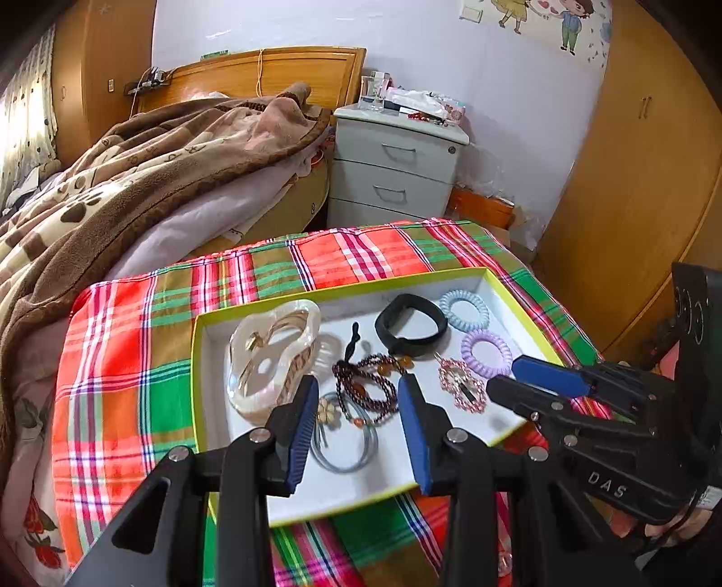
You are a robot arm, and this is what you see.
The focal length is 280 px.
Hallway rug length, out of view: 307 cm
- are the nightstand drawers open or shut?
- The nightstand drawers are shut.
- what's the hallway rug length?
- The hallway rug is 307 cm long.
- The grey nightstand at 397,167 farther than the spot at pixel 280,401 by? Use millimeters. Reply in plain English.
- The depth of the grey nightstand at 397,167 minus the depth of the spot at pixel 280,401 comes out to 602 mm.
- Quick one: depth of the spot at pixel 407,137? Use millimeters. Reply in plain English.
- The camera's distance to the spot at pixel 407,137 comes out to 687 mm.
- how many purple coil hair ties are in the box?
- There is one purple coil hair tie.
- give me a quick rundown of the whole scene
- It's a bedroom with a shallow white box with a yellow-green rim on a plaid cloth, holding bracelets, coil hair ties and other small accessories. Black gripper parts with blue tips reach in from the front and right. Behind are a bed with a brown blanket, a grey nightstand and wooden wardrobes.
- Between the point at 460,384 and the black wristband at 411,325, what's closest to the camera? Reply in plain English.
- Between the point at 460,384 and the black wristband at 411,325, the one that comes first in depth is the point at 460,384.
- Next: the spot at pixel 195,354 or the spot at pixel 259,164, which is closer to the camera? Reply in plain English.
- For the spot at pixel 195,354 versus the spot at pixel 259,164, closer to the camera is the spot at pixel 195,354.
